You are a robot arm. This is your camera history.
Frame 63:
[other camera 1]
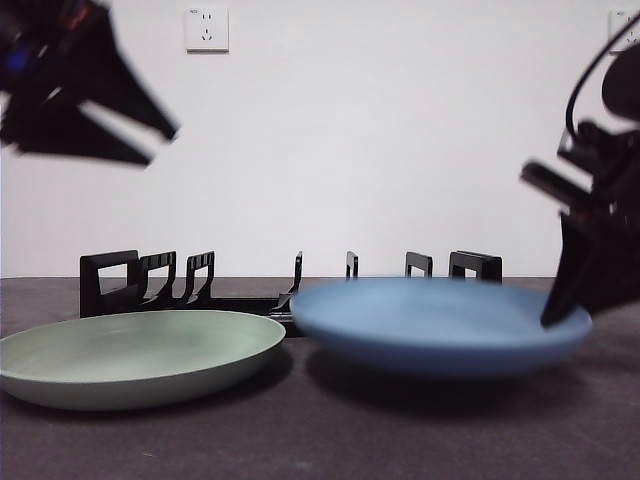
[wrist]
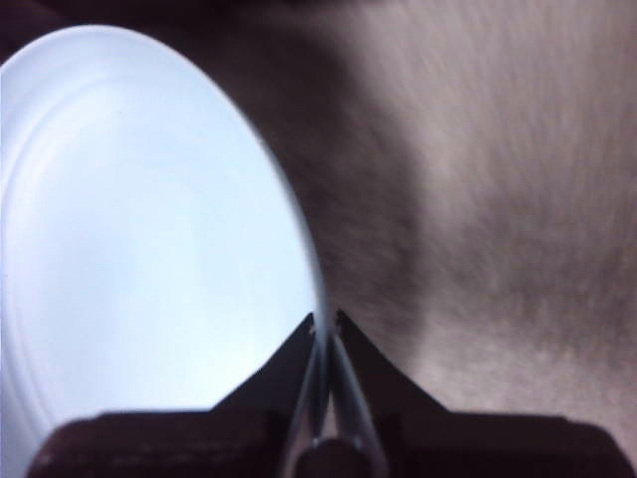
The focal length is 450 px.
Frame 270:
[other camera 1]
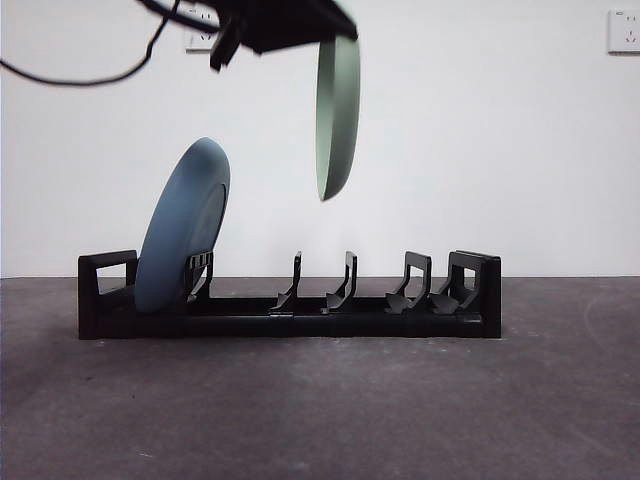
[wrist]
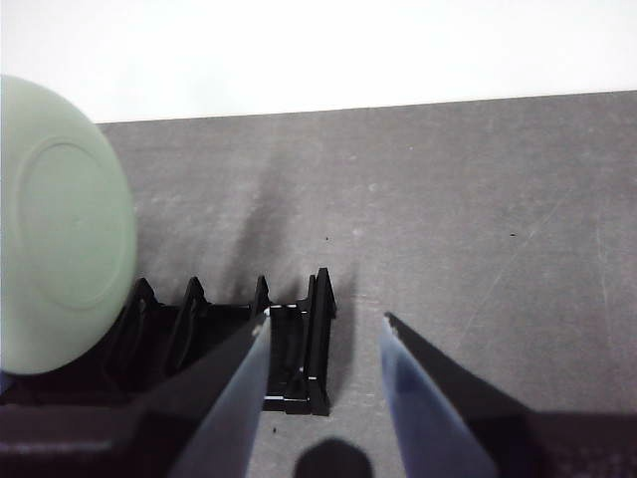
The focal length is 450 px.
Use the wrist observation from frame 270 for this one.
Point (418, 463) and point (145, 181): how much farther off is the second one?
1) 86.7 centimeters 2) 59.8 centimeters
2) 59.8 centimeters
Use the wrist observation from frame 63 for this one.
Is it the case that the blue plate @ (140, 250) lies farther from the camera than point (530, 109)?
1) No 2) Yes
2) Yes
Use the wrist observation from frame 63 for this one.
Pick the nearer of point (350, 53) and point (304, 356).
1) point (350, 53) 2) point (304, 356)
2) point (304, 356)
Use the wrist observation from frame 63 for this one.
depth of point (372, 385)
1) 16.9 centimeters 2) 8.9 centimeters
2) 8.9 centimeters
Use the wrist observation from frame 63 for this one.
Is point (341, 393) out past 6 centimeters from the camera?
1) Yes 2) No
1) Yes
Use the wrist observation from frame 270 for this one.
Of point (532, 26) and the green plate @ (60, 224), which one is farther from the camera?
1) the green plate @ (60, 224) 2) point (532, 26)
2) point (532, 26)
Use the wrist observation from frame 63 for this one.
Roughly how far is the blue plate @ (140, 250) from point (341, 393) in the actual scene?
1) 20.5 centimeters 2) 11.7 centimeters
2) 11.7 centimeters
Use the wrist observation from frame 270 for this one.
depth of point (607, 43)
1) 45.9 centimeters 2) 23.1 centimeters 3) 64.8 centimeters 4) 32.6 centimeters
3) 64.8 centimeters
